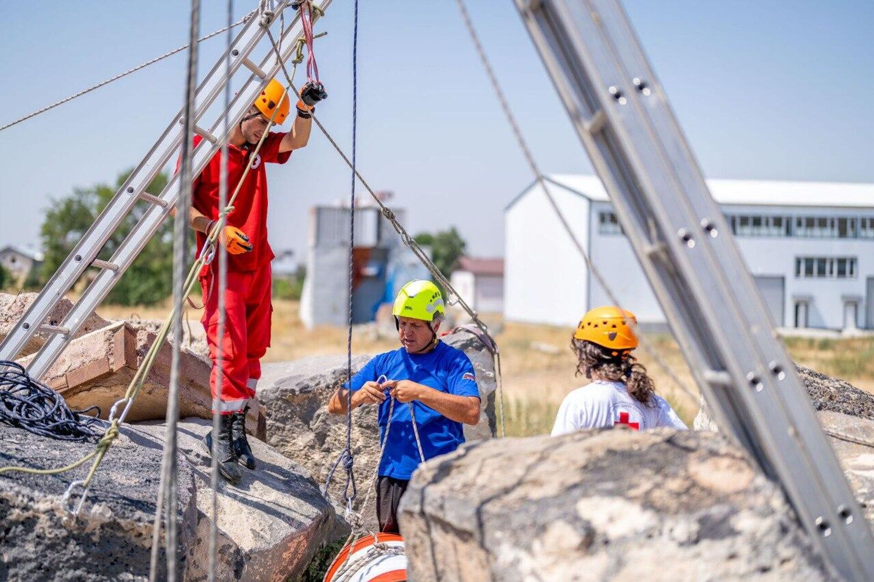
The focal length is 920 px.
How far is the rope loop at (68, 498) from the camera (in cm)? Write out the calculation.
Opposite edges: (84, 480), (67, 510)
Actual span ≈ 13.4 cm
Apparent span = √((84 − 67)² + (510 − 480)²) = 34 px
Distance from the camera = focal length × actual span ÷ apparent span = 920 × 13.4 ÷ 34 = 362.6 cm
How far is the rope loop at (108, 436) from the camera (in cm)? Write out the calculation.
Opposite edges: (118, 420), (100, 451)
Actual span ≈ 13.7 cm
Apparent span = √((118 − 100)² + (451 − 420)²) = 36 px
Distance from the camera = focal length × actual span ÷ apparent span = 920 × 13.7 ÷ 36 = 350.1 cm
